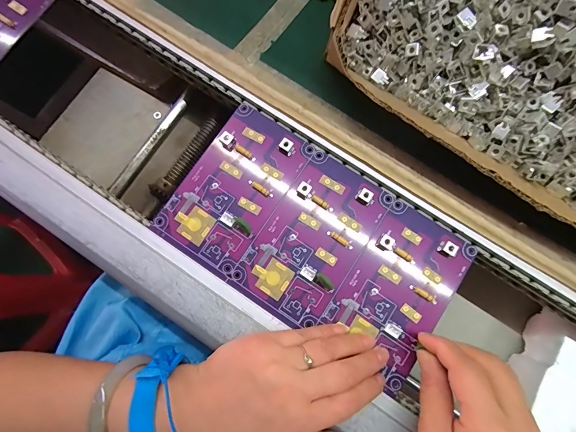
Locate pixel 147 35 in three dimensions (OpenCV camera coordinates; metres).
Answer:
(-0.138, -0.178, 0.333)

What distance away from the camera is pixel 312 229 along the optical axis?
0.979ft

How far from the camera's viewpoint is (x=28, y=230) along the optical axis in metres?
1.017

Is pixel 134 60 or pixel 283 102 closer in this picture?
pixel 283 102

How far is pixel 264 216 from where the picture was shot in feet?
0.986

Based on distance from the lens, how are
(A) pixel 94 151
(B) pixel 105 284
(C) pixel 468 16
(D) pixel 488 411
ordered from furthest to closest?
(B) pixel 105 284, (A) pixel 94 151, (C) pixel 468 16, (D) pixel 488 411

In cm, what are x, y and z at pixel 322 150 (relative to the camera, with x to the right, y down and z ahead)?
(3.2, -6.1, 31.5)

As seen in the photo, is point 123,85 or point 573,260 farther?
point 123,85

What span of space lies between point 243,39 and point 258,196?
151mm

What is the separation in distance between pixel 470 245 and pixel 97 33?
483mm

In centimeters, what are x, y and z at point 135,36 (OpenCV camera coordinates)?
(-15.5, -18.2, 34.4)

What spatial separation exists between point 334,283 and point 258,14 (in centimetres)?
26.4

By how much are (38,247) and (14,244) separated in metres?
0.252

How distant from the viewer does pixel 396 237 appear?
29.7 centimetres

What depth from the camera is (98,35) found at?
0.421m

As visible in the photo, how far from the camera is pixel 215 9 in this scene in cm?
32.8

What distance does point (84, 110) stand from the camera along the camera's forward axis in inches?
17.47

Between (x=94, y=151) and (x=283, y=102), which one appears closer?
(x=283, y=102)

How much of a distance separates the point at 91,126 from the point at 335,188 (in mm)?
339

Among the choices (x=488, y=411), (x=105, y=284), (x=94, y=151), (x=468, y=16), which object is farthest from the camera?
(x=105, y=284)

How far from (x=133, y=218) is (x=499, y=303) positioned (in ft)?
1.372

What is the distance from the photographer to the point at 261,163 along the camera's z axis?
0.311 metres

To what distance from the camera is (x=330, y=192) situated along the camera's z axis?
304mm
